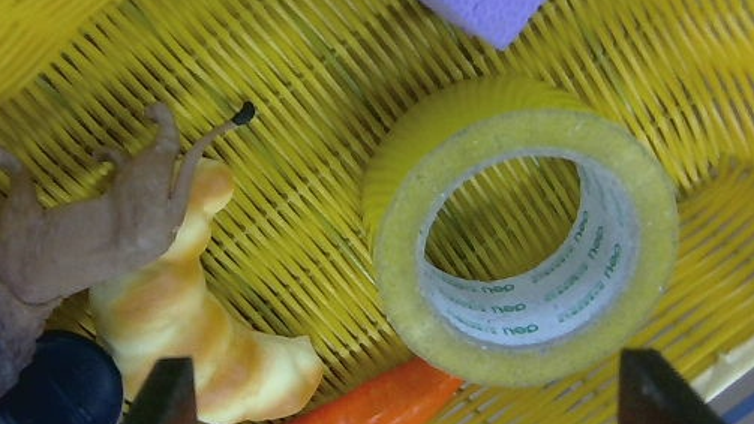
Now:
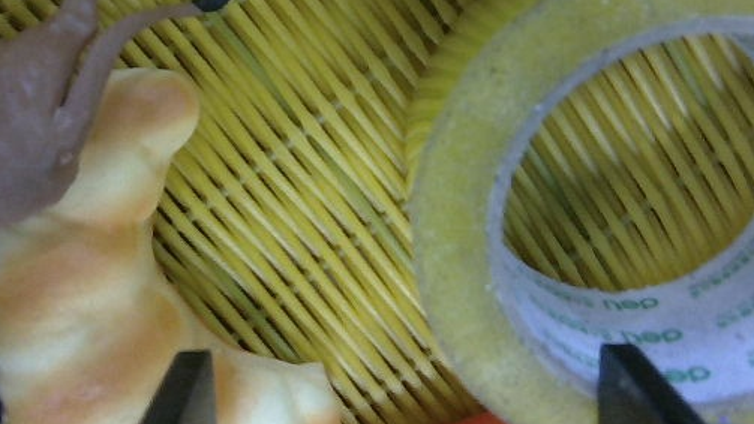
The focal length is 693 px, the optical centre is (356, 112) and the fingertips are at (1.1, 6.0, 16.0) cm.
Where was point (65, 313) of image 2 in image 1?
[163, 317]
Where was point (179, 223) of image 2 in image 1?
[215, 252]
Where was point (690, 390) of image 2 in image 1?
[526, 338]
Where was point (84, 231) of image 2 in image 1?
[171, 266]
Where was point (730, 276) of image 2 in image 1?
[554, 270]
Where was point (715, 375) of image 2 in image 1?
[540, 328]
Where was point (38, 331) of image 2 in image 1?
[147, 328]
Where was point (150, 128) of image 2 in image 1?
[207, 199]
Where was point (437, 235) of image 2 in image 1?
[388, 263]
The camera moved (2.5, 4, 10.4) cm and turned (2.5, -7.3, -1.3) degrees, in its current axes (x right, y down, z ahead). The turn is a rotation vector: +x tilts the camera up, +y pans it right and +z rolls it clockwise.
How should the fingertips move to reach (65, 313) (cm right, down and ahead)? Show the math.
Same point in image 1: (163, 317)
Lens distortion: small
Corrected for the turn = (163, 317) rotated by (-2.5, 7.3, 1.3) degrees = (249, 341)
Parallax in x = 249 - 65 = 184 px
Pixels from centre = 249 - 356 = -107 px
Depth = (focal length × move right - pixels from centre × move ahead) / parallax = (693 × 2.5 - (-107) × 10.4) / 184 = (1732.5 - (-1112.8)) / 184 = 2845.3 / 184 = 15.5 cm
Right of the camera = (x - centre x) × depth / focal length = (65 - 356) × 15.5 / 693 = -6.5 cm
Down from the camera = (y - centre y) × depth / focal length = (313 - 112) × 15.5 / 693 = 4.5 cm
From the fingertips = (right, down, depth) - fingertips = (-6.5, 4.5, 15.5) - (1.1, 6.0, 16.0) = (-7.6, -1.5, -0.5) cm
Between the fingers? no
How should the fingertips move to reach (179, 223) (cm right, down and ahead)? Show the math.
Same point in image 1: (215, 252)
Lens distortion: small
Corrected for the turn = (215, 252) rotated by (-2.5, 7.3, 1.3) degrees = (301, 279)
Parallax in x = 301 - 179 = 122 px
Pixels from centre = 301 - 356 = -55 px
Depth = (focal length × move right - pixels from centre × move ahead) / parallax = (693 × 2.5 - (-55) × 10.4) / 122 = (1732.5 - (-572)) / 122 = 2304.5 / 122 = 18.9 cm
Right of the camera = (x - centre x) × depth / focal length = (179 - 356) × 18.9 / 693 = -4.8 cm
Down from the camera = (y - centre y) × depth / focal length = (223 - 112) × 18.9 / 693 = 3.0 cm
From the fingertips = (right, down, depth) - fingertips = (-4.8, 3.0, 18.9) - (1.1, 6.0, 16.0) = (-5.9, -3.0, 2.9) cm
Between the fingers? no
